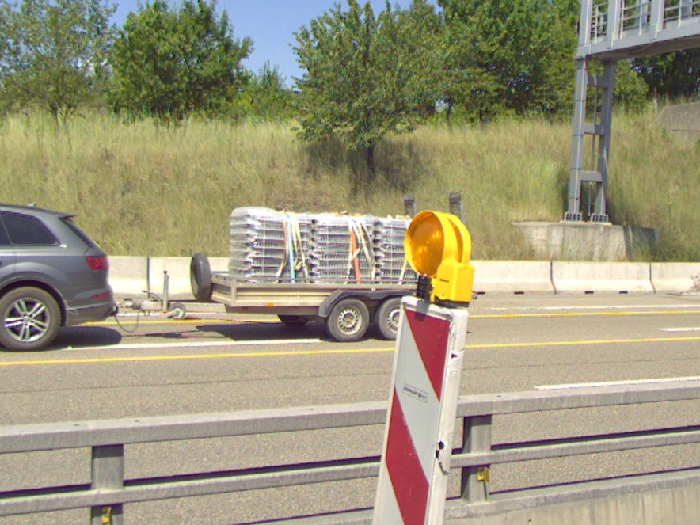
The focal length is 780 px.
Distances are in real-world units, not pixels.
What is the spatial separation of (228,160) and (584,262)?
10.7 meters

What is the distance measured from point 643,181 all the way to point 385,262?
21893 millimetres

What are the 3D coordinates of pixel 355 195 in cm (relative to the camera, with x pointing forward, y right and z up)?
(2414, 14, 198)

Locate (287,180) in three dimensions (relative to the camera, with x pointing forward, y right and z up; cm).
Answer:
(2370, -194, 240)

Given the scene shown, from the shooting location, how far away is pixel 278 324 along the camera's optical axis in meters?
11.7

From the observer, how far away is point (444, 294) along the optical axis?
2450 millimetres

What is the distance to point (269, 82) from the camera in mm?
54378

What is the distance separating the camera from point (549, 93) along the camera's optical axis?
1410 inches

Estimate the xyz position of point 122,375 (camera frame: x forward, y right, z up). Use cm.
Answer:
(742, -218, -104)

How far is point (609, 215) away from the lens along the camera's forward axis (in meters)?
27.4

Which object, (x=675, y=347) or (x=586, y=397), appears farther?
(x=675, y=347)

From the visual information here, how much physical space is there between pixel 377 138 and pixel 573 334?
1686 centimetres

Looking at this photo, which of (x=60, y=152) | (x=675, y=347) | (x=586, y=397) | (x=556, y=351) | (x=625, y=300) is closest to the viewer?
(x=586, y=397)

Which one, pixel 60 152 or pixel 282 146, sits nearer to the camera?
pixel 60 152

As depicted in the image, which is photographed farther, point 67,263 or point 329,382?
point 67,263

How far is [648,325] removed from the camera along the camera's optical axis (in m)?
13.1

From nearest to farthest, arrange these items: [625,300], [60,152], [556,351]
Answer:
[556,351] → [625,300] → [60,152]

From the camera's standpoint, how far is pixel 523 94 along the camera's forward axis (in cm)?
3580

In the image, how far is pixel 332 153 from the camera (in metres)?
25.3

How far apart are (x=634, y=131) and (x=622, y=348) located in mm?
25712

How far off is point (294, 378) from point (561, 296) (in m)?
11.8

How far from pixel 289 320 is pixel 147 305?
304 centimetres

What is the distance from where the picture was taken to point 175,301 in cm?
987
